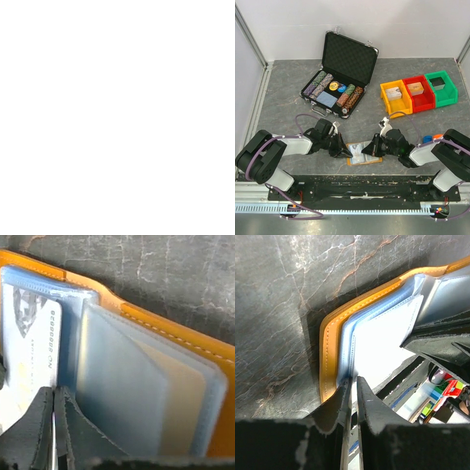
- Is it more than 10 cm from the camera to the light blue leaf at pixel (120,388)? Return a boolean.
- true
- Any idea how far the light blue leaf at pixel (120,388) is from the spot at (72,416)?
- 3.0 cm
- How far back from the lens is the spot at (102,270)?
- 14.3 cm
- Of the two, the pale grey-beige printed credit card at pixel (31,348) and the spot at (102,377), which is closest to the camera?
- the spot at (102,377)
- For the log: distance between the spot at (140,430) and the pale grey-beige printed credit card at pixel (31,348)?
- 6.5 cm
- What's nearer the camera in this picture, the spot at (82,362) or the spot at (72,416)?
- the spot at (72,416)
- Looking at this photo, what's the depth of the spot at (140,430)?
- 12.5 cm
